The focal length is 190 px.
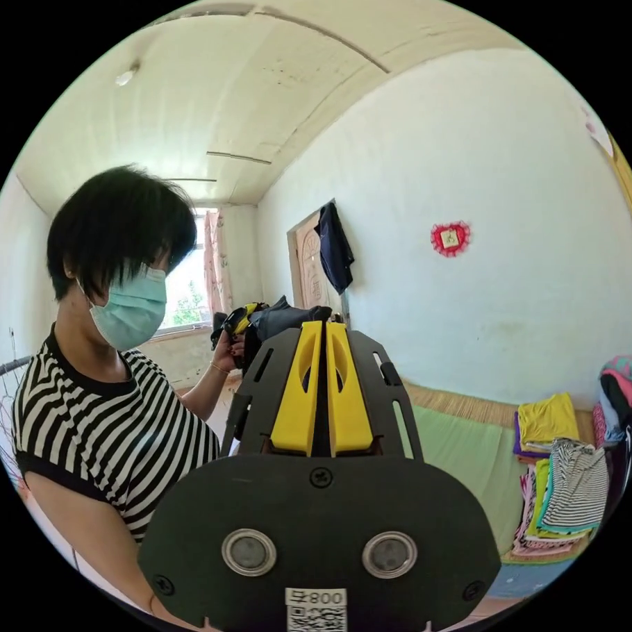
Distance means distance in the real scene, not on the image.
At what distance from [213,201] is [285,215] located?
1.527m

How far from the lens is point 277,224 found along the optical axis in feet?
9.372

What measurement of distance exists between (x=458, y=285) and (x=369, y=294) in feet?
2.656

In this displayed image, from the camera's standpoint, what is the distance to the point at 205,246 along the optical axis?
2.866 metres

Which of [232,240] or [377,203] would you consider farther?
[232,240]

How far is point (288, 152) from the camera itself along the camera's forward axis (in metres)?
2.135

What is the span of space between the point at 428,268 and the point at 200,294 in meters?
3.344

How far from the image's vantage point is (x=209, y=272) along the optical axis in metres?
2.908

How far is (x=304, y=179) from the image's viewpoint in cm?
220.4

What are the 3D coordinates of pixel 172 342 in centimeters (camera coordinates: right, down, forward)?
(-236.8, 40.7, 270.7)

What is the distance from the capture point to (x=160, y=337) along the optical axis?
8.517ft

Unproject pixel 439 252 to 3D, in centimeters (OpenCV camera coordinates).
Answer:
(88.7, -46.9, 120.3)

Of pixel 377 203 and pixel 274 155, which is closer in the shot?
pixel 377 203

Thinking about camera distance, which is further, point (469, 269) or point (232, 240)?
point (232, 240)

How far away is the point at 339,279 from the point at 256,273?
6.831ft

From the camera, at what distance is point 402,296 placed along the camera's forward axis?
4.956 ft

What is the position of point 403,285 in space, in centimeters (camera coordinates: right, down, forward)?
(71.2, -25.2, 148.8)

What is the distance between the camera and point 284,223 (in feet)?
8.839

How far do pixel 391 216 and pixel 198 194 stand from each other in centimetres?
303.5

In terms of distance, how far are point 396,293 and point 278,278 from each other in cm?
196.0

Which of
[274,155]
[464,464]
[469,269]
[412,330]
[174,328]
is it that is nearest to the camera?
[464,464]

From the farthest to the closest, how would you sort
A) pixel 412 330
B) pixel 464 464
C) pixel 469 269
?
pixel 412 330, pixel 469 269, pixel 464 464

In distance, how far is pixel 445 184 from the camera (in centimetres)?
104.2
